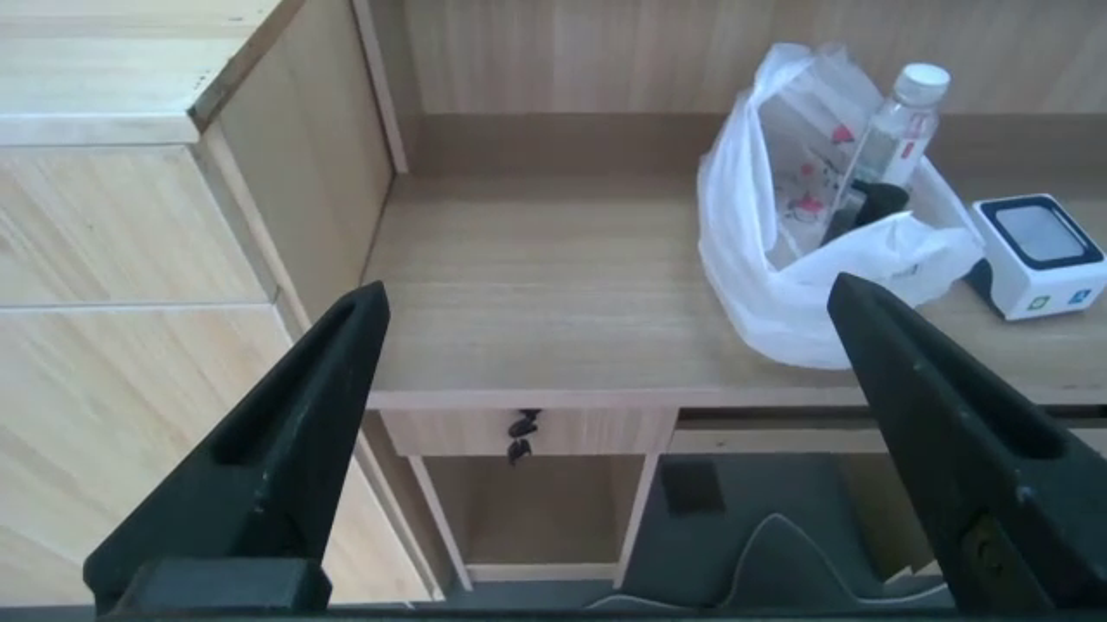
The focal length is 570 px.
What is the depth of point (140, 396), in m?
0.464
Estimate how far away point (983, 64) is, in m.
0.698
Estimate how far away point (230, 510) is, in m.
0.073
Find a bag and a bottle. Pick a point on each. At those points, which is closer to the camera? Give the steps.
Bag: at (786, 145), depth: about 60.8 cm
Bottle: at (902, 128), depth: about 48.4 cm
Comparison: 48.4 < 60.8
Closer to the camera: bottle
